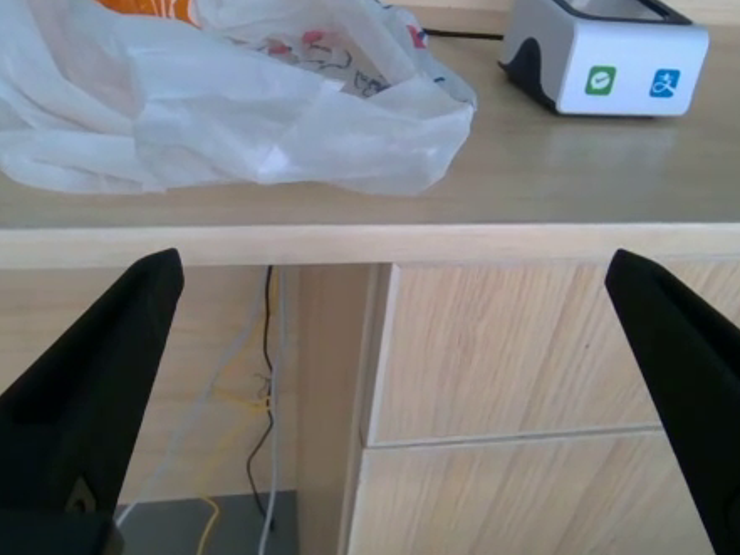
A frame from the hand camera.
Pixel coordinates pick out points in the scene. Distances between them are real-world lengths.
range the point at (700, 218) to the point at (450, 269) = 12 cm
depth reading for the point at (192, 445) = 97 cm
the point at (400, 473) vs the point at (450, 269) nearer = The point at (450, 269)
